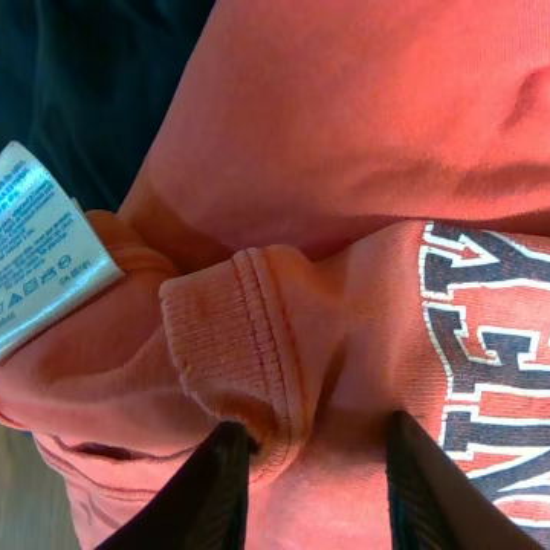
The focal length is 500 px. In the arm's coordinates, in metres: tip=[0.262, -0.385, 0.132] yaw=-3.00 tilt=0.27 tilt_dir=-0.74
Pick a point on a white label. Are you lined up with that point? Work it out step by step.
White label: pixel (25, 262)
Going straight down, the gripper lands at: (320, 434)
Gap right in the image ≈ -0.062 m
Gap up in the image ≈ 0.034 m
Image right, in the arm's axes = (cos(yaw), sin(yaw)) = (cos(-3.00), sin(-3.00)) = (-0.990, -0.141)
Image up, in the arm's axes = (-sin(yaw), cos(yaw)) = (0.141, -0.990)
Move = gap right * image right + gap up * image up = -0.062 * (-0.990, -0.141) + 0.034 * (0.141, -0.990) = (0.066, -0.025) m
New position = tip + move = (0.262, -0.385) + (0.066, -0.025) = (0.328, -0.410) m
Length of the move = sqrt(0.066^2 + (-0.025)^2) = 0.071 m
Lined up (within 0.02 m)? 0.071 >= 0.02, so no
